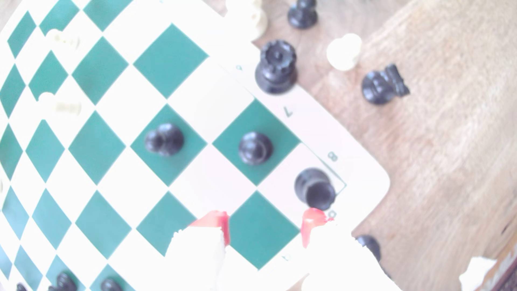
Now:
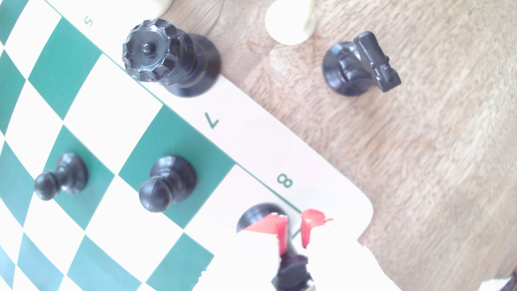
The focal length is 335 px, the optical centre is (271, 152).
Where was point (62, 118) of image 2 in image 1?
[166, 98]
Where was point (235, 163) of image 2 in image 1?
[300, 142]
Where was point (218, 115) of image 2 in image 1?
[293, 109]
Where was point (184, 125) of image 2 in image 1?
[268, 113]
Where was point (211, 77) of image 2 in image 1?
[290, 84]
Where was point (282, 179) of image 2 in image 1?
[331, 155]
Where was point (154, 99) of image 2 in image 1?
[248, 94]
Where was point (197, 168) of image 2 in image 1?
[273, 143]
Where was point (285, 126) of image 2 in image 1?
[336, 120]
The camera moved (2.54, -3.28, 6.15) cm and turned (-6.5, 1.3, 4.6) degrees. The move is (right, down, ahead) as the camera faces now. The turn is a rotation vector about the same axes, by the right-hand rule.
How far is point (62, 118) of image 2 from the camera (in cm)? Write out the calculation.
Same point in image 1: (166, 98)
Lens distortion: too large to triangulate
Depth by eye ≈ 12.3 cm
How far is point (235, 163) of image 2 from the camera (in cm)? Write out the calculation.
Same point in image 1: (300, 142)
Lens distortion: small
With the camera's turn undone = (300, 142) rotated by (6.5, -1.3, -4.6) degrees = (290, 102)
Disparity in y = 102 − 163 = -61 px
Pixels from centre = 102 − 152 = -50 px
Depth = (focal length × move down − pixels from centre × move ahead) ÷ disparity = (335 × (-3.28) − (-50) × 6.15) ÷ (-61) = (-1098.8 − (-307.5)) ÷ (-61) = -791.3 ÷ (-61) = 13.0 cm
